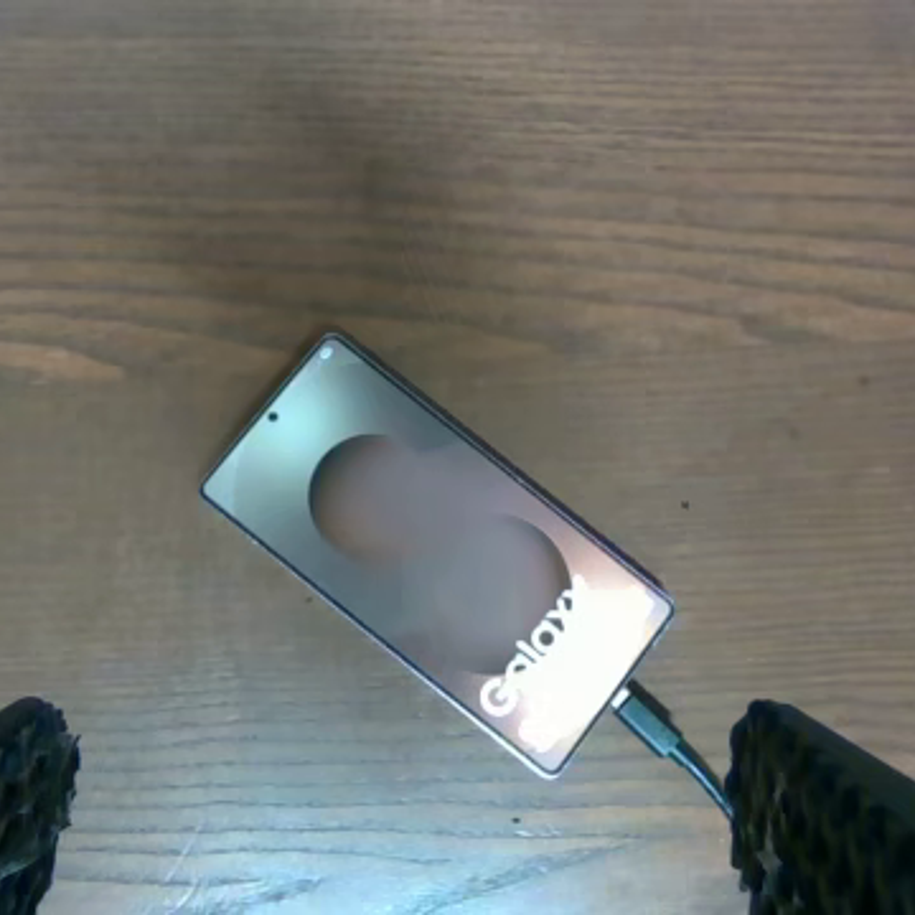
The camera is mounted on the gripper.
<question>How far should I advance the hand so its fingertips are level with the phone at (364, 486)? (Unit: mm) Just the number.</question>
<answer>189</answer>
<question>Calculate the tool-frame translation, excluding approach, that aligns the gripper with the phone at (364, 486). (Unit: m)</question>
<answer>0.015 to the left and 0.067 down</answer>
